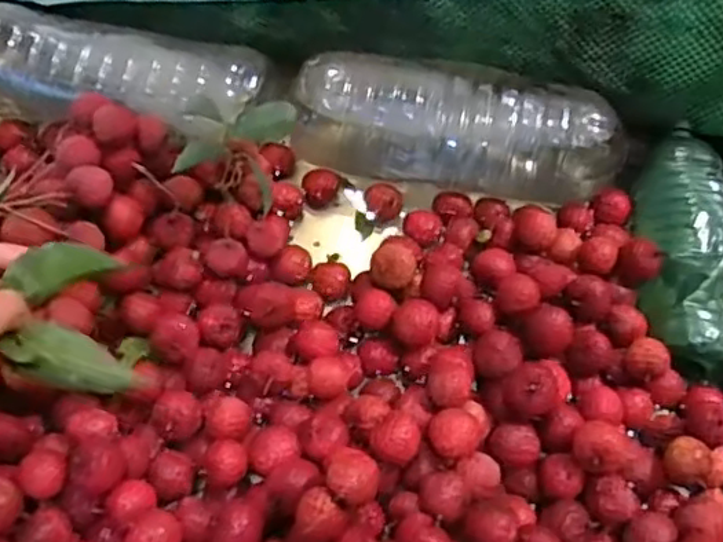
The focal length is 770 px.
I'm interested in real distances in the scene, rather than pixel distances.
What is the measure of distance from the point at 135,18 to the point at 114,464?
1.300 ft

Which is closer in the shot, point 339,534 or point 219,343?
point 339,534

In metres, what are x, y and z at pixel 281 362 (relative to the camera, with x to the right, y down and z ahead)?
(-0.057, 0.065, 0.548)

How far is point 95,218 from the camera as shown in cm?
57.6

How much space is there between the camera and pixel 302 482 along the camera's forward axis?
0.486 m

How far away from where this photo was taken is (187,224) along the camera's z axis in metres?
0.597

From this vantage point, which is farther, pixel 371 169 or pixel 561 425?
pixel 371 169

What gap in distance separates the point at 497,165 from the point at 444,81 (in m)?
0.083

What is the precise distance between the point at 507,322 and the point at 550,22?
0.821ft

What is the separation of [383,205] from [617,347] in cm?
21.8

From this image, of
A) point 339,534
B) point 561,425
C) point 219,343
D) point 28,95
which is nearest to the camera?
point 339,534

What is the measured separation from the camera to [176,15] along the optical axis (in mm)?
669

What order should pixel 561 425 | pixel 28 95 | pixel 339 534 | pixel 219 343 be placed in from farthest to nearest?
pixel 28 95 → pixel 219 343 → pixel 561 425 → pixel 339 534

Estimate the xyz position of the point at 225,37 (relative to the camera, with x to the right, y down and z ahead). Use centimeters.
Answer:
(-11.9, -20.3, 66.8)

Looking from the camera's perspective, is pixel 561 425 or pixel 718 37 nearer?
pixel 561 425

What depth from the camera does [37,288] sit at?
411mm

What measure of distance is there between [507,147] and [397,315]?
6.74 inches

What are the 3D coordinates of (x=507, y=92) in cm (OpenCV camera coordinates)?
(12.1, -14.7, 63.2)

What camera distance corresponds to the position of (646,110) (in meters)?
0.660

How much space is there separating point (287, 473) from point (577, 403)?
214mm

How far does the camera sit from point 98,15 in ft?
2.202

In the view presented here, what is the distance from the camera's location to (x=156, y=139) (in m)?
0.602

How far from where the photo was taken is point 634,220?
631 mm
